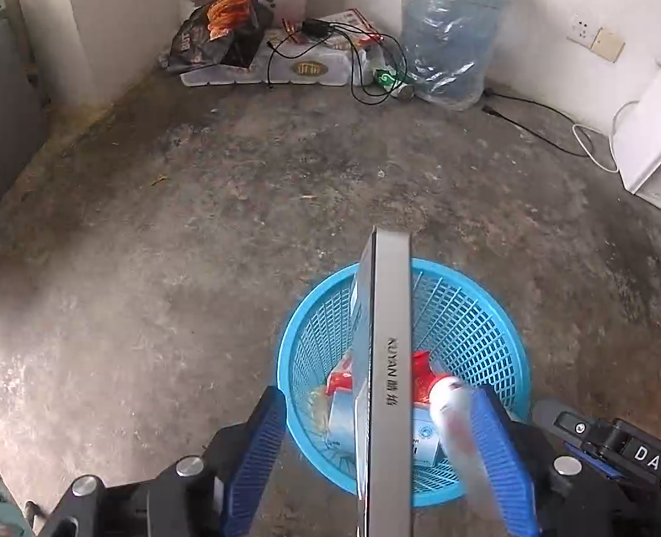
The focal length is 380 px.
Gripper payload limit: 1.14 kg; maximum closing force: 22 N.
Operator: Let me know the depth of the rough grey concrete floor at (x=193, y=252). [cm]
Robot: ~65.0 centimetres
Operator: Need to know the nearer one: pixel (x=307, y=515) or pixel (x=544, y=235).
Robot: pixel (x=307, y=515)
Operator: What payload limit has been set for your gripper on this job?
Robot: 1.14 kg
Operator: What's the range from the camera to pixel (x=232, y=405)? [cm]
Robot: ~52.3 centimetres
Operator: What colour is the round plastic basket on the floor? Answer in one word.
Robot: Blue
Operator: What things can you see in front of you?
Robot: Basket, thin box, floor, cables, large clear bottle, wall socket
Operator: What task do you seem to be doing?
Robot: Putting items into, or taking them out of, a basket on the floor.
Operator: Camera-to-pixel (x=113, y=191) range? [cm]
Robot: ~71.8 centimetres
